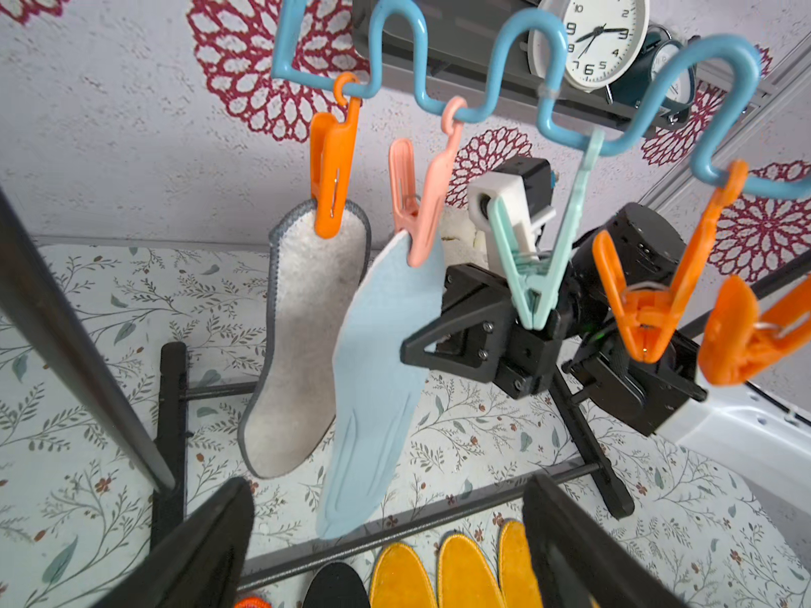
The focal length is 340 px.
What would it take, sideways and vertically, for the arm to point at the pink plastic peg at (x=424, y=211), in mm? Right: 14 millimetres, then up: 48 millimetres.
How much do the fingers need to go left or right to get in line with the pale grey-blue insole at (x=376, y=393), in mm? Left: 14 millimetres.
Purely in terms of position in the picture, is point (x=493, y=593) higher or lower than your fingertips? Lower.
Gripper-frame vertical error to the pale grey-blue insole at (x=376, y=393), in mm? Down: 60 millimetres.
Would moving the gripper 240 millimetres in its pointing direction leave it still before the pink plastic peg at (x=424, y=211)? No.
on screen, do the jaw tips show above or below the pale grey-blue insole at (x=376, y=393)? Below.
